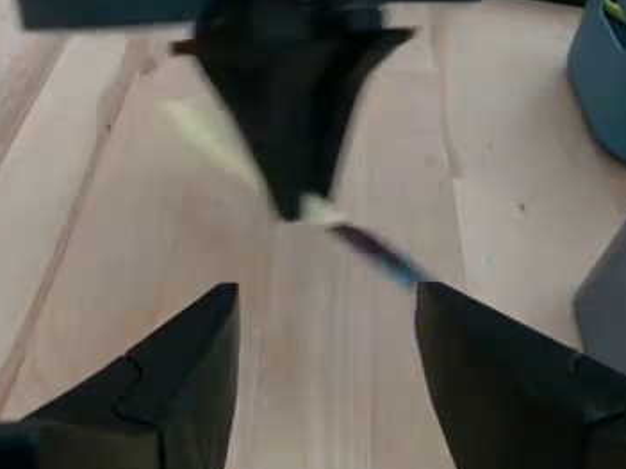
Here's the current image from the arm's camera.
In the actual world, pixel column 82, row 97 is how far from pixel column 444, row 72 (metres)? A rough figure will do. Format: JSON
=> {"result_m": 0.23}
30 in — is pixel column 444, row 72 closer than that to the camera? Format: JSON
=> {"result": true}
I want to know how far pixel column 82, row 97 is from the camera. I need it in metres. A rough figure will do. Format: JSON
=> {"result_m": 0.31}
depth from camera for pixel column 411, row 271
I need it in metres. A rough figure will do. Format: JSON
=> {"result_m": 0.28}
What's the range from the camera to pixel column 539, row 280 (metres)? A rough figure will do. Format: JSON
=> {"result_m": 0.29}
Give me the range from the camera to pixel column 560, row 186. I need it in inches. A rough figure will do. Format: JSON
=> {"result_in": 13}
